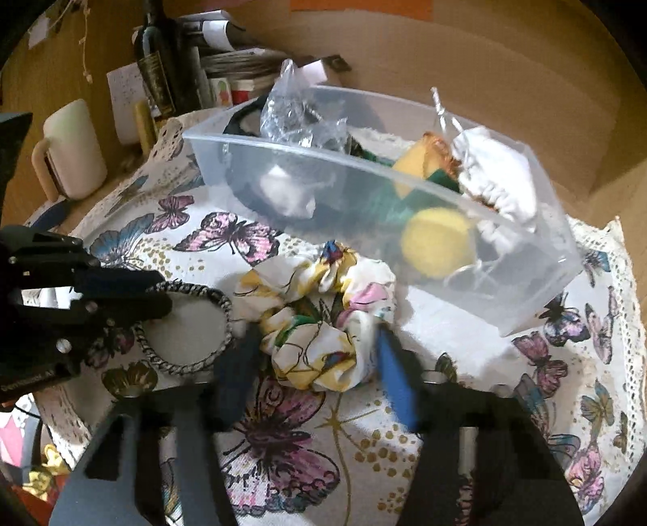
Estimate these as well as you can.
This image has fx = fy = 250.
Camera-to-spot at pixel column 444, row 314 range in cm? 13.5
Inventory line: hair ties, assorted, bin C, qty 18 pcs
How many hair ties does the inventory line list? 18 pcs
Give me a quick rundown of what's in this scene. A wooden surface is covered by a printed, lace-edged cloth, with a hair tie and a braided loop lying on it near the black gripper parts. Behind them is a clear plastic bin holding assorted items. A mug, a dark bottle and a stack of papers are at the upper left.
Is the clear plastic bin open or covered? It's open, with no lid on it.
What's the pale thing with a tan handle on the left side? A mug
